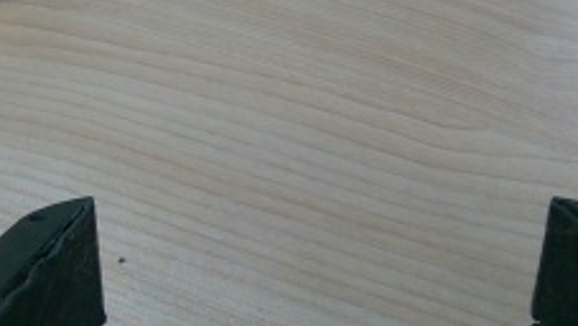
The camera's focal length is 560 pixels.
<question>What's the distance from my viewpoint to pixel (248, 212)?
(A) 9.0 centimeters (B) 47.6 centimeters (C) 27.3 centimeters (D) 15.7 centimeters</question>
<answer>(D) 15.7 centimeters</answer>
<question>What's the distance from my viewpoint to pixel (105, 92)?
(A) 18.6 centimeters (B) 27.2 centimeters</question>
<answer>(A) 18.6 centimeters</answer>
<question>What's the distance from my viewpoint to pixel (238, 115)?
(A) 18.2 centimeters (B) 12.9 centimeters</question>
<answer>(A) 18.2 centimeters</answer>
